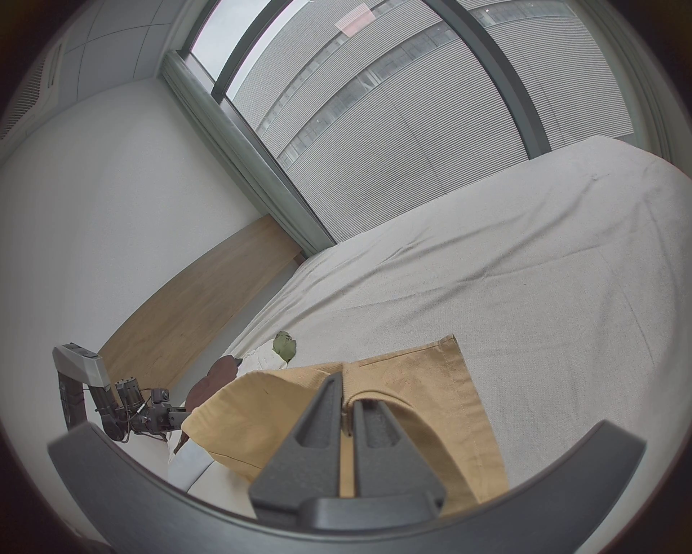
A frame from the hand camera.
Please tell me the depth of the surface at (x=267, y=187) as seen from the camera. Tell me briefly.
Answer: 113.3 cm.
From the camera's point of view, is the surface at (x=304, y=269) or the surface at (x=350, y=321) farther away? Tell me briefly.
Answer: Looks like the surface at (x=304, y=269).
depth of the surface at (x=356, y=111)
Tell me briefly.
Answer: Depth: 81.6 cm.
What distance separates the surface at (x=304, y=269) from the surface at (x=356, y=111)? Tell me briefly.
Answer: Approximately 98.9 cm.
Depth reading at the surface at (x=256, y=298)? Tell me briefly.
Answer: The camera is 113.0 cm from the surface at (x=256, y=298).
So how far away from us is the surface at (x=262, y=269) in this picture? Tell me briefly.
Answer: I'd say 116.7 cm.
Estimate how far the surface at (x=455, y=403) lies from the surface at (x=267, y=187) in the physical scene. Tell me briefly.
Answer: That's roughly 138.3 cm.
